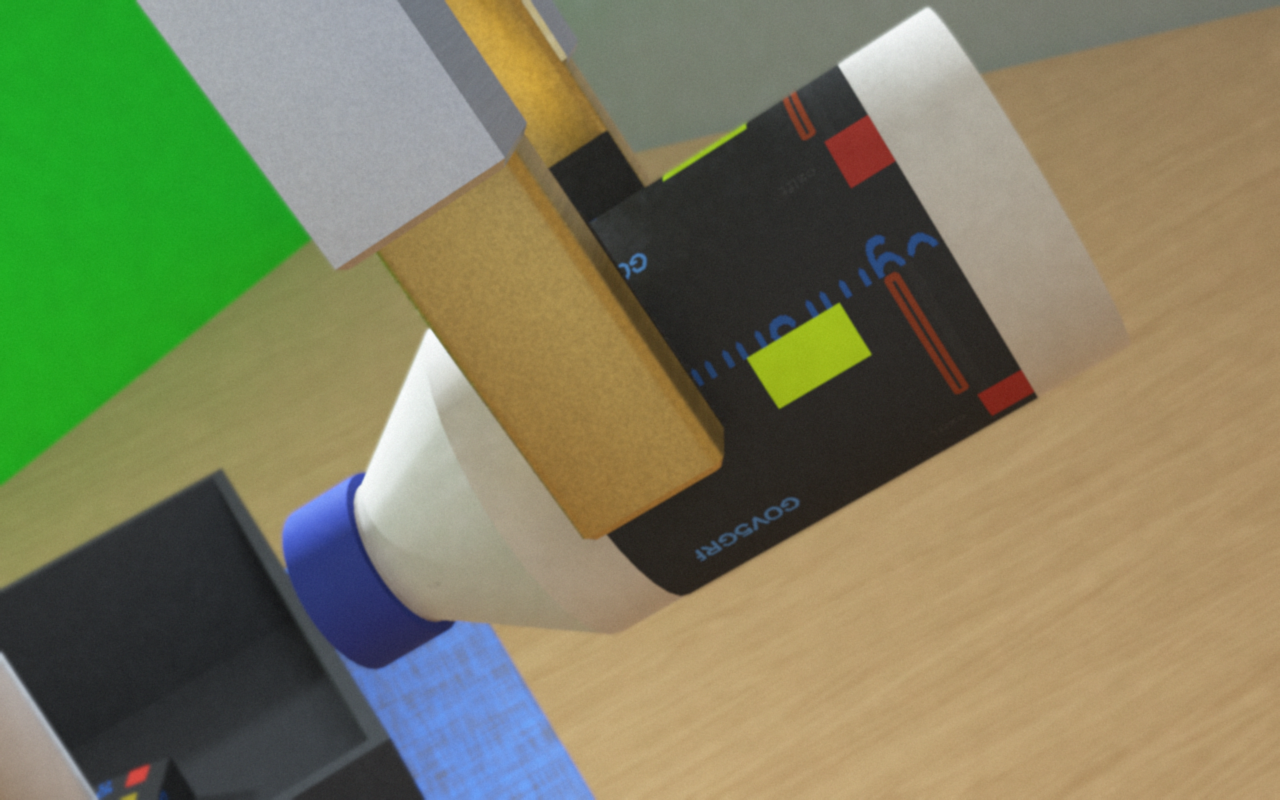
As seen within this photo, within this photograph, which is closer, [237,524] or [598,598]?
[598,598]

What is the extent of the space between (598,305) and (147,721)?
34.17 inches

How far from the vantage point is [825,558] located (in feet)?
7.11

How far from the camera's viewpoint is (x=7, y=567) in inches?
132.30

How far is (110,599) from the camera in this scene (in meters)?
0.96

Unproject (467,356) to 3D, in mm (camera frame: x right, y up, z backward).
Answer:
(-22, 6, -192)

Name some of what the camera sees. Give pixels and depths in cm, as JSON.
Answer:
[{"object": "bottle", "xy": [798, 324], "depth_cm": 20.5}]

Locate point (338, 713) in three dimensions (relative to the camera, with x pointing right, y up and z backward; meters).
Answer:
(-0.177, -0.185, -0.891)

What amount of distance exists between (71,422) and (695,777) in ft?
9.11

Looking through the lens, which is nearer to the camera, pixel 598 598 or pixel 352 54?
pixel 352 54

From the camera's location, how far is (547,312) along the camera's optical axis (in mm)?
190

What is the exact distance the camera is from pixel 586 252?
18.9cm

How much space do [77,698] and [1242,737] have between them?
1174mm

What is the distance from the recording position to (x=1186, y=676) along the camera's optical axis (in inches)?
66.48

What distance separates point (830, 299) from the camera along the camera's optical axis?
0.20 m

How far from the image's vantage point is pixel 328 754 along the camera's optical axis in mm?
856

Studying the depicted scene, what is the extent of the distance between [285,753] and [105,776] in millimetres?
137

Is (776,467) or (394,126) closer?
(394,126)
